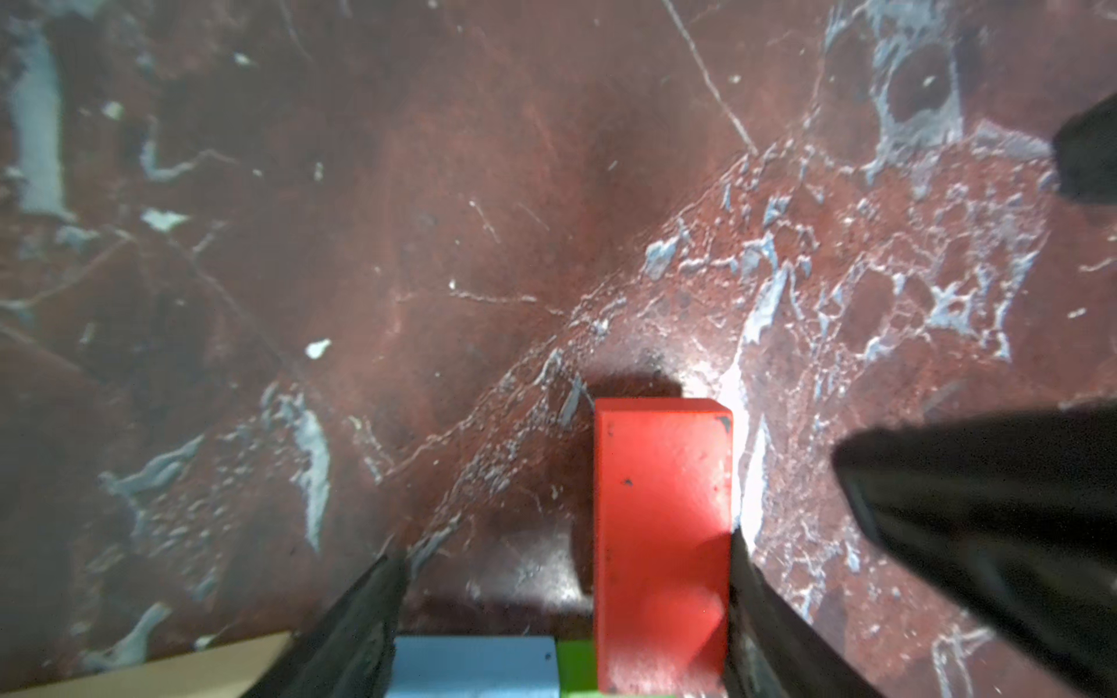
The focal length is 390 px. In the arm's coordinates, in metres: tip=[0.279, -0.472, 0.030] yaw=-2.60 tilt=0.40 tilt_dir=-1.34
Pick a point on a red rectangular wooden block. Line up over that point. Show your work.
Red rectangular wooden block: pixel (661, 514)
Where the gripper would land: (553, 543)
Error right in the picture ≈ 0.021 m
Error up in the picture ≈ 0.018 m
Picture right, in the arm's axes = (cos(yaw), sin(yaw)) = (cos(-2.60), sin(-2.60)) = (-0.857, -0.516)
Picture up, in the arm's axes = (-sin(yaw), cos(yaw)) = (0.516, -0.857)
Move = error right × picture right + error up × picture up = 0.021 × (-0.857, -0.516) + 0.018 × (0.516, -0.857) = (-0.009, -0.026) m
Target = tip + move = (0.279, -0.472) + (-0.009, -0.026) = (0.270, -0.498) m
Distance to move = √((-0.009)² + (-0.026)²) = 0.028 m
Lined up before the move (within 0.02 m)? 0.028 ≥ 0.02, so no
